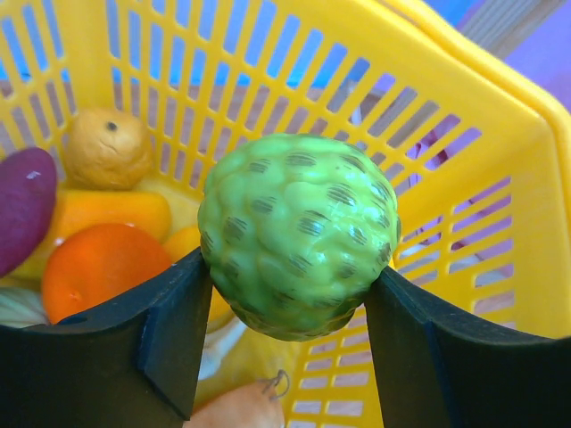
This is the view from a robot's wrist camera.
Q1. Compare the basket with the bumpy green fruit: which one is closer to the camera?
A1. the bumpy green fruit

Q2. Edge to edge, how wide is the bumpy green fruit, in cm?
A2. 6.8 cm

